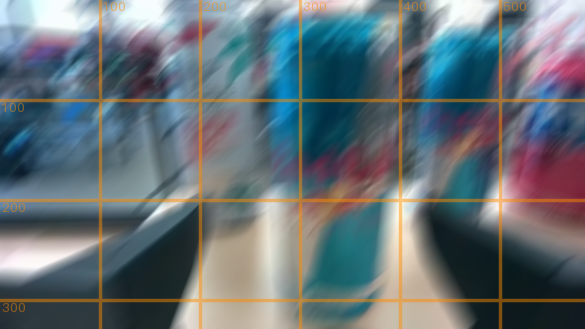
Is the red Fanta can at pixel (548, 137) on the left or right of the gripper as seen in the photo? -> right
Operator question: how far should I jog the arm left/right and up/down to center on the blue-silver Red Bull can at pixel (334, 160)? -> right 0.006m / up 0.017m
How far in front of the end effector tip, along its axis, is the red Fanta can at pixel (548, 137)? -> roughly 0.104m
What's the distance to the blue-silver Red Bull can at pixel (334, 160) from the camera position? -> roughly 0.112m
